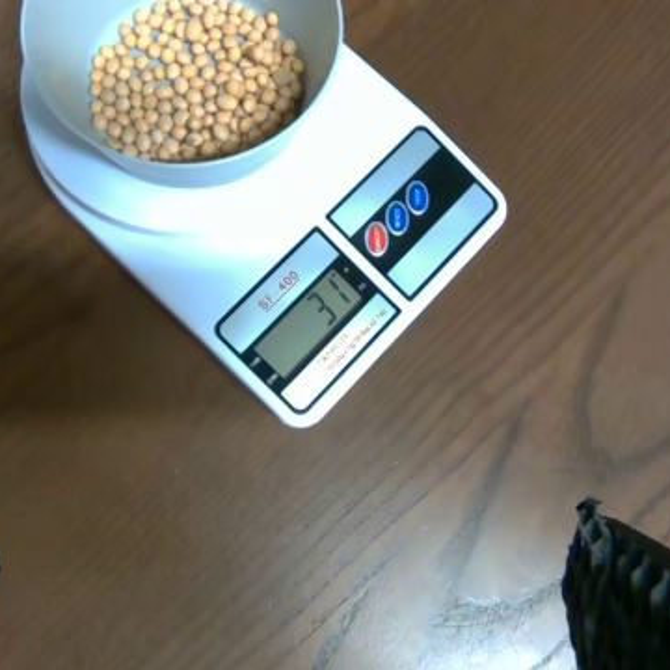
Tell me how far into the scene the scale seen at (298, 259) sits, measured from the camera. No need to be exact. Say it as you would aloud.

twenty-seven centimetres

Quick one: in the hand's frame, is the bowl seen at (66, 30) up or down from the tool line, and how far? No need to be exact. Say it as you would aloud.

up: eight centimetres

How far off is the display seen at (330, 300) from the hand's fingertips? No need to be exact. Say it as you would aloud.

nineteen centimetres

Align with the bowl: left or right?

left

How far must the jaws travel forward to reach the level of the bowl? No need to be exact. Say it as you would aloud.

twenty centimetres

